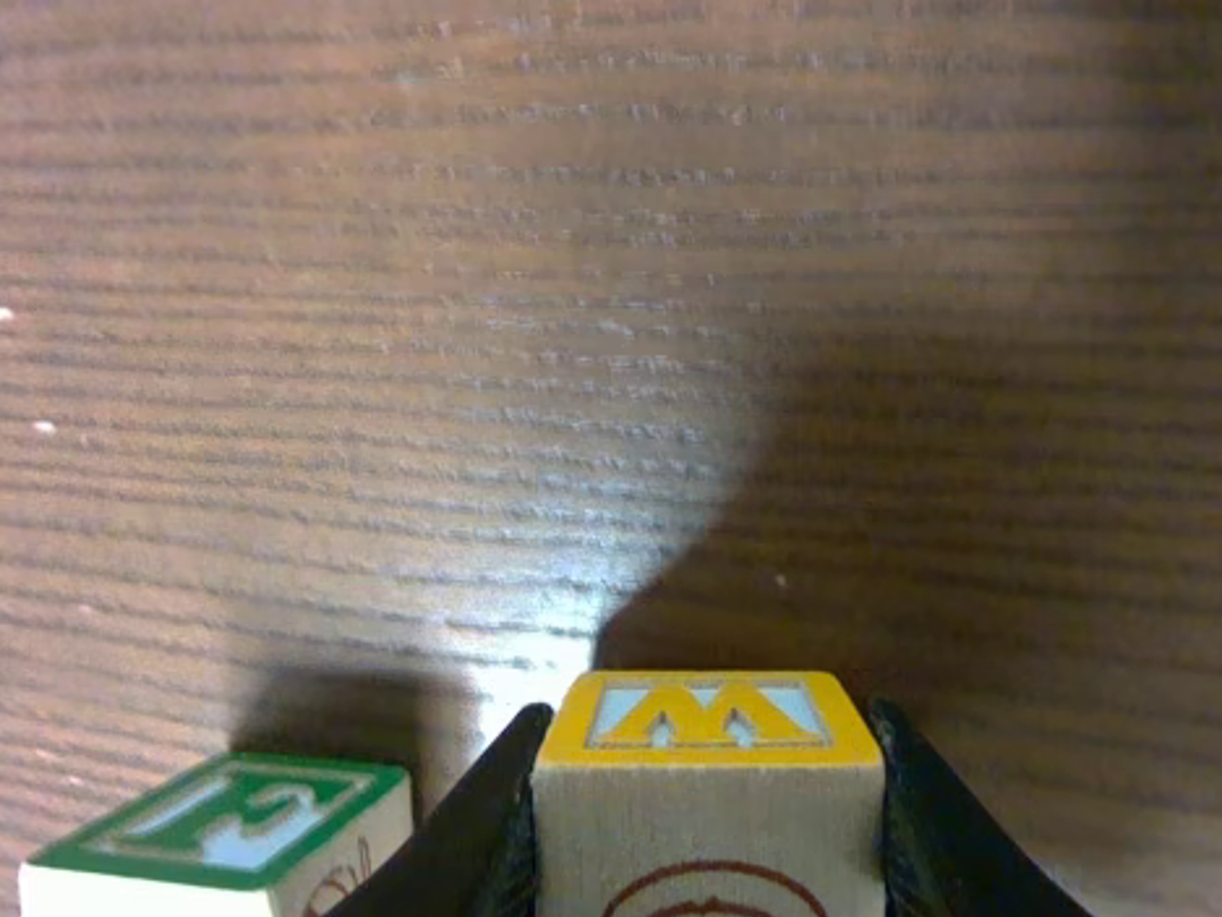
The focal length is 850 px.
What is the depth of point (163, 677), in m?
0.12
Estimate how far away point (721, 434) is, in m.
0.10
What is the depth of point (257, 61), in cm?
10.8
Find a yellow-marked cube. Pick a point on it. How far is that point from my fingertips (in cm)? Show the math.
Where the fingertips would meet: at (695, 778), depth: about 9.5 cm
Yellow-marked cube: at (708, 779), depth: about 7.4 cm
Ahead = object depth - fingertip depth = 7.4 - 9.5 = -2.1 cm
Right of the fingertips: about 0.1 cm
Down from the fingertips: about -0.7 cm
Distance = sqrt(ahead^2 + right^2 + down^2) = sqrt((-2.1)^2 + 0.1^2 + (-0.7)^2) = 2.2 cm
